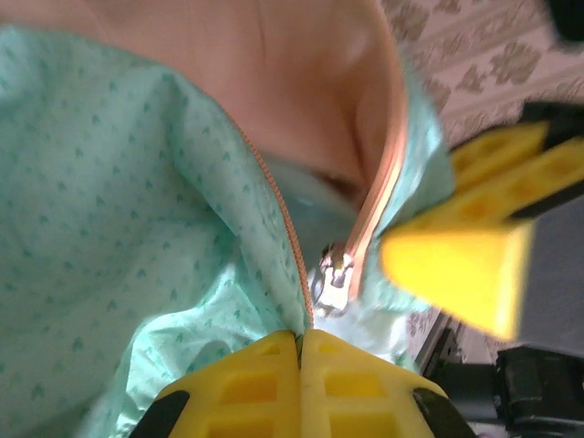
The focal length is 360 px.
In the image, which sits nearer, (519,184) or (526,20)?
(519,184)

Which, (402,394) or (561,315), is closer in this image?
(402,394)

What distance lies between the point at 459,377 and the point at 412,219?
0.361 m

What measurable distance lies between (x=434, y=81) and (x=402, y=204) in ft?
2.037

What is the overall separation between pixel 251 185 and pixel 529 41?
25.10 inches

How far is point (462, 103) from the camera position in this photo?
24.26 inches

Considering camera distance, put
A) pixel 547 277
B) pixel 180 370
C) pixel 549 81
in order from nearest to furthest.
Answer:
pixel 547 277 → pixel 180 370 → pixel 549 81

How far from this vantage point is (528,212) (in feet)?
0.279

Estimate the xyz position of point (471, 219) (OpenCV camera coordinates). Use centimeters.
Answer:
(4.7, 0.0, 9.4)

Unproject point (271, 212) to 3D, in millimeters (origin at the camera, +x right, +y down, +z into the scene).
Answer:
(-7, -2, 105)

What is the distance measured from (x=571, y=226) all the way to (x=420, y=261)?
36mm

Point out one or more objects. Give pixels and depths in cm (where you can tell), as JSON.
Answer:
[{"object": "silver zipper slider", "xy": [333, 278], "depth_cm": 10.6}, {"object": "orange zipper tape", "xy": [280, 201]}]

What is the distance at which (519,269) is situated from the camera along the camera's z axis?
87 millimetres

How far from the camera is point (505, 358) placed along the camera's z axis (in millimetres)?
369

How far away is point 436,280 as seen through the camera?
0.100 metres

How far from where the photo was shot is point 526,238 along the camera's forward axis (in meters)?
0.084

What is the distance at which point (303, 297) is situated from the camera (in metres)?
0.096

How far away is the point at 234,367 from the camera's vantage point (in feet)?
0.239
